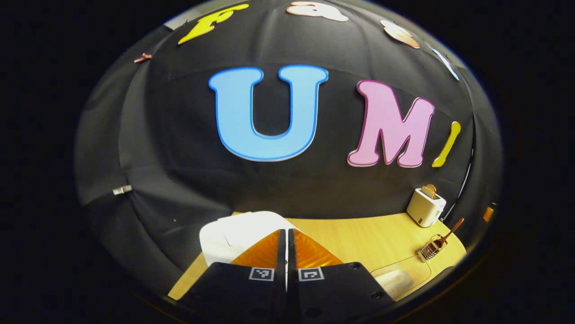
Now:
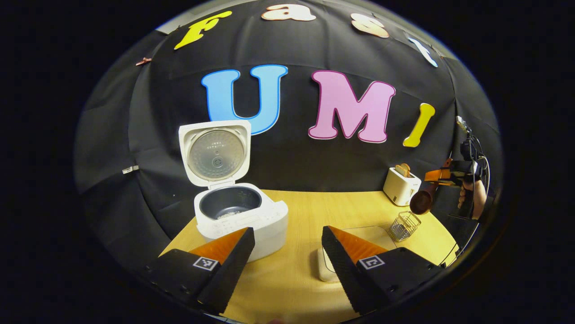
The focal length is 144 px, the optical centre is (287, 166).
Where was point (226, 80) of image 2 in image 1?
[243, 82]
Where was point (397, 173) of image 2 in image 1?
[424, 194]
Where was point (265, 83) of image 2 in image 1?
[298, 90]
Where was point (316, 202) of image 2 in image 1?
[345, 232]
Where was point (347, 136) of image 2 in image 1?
[388, 161]
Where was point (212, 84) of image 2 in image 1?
[223, 87]
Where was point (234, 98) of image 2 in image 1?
[254, 108]
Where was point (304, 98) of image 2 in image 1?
[344, 114]
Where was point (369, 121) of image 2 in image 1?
[411, 143]
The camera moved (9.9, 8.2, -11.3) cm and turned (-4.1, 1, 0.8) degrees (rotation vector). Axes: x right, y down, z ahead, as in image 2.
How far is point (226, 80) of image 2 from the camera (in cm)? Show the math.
In image 1: (243, 82)
Lens distortion: too large to triangulate
Estimated depth: about 41.5 cm
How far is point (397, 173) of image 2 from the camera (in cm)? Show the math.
In image 1: (424, 194)
Lens distortion: too large to triangulate
Estimated depth: about 58.3 cm
